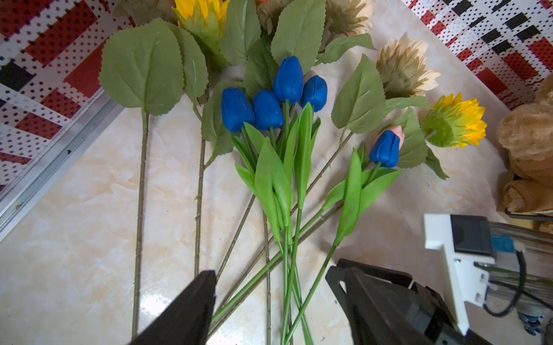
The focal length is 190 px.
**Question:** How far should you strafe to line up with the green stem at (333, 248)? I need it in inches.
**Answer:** 2.6in right

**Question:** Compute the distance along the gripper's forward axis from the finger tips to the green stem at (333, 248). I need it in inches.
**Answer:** 4.2in

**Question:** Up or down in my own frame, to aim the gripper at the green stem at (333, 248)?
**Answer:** down

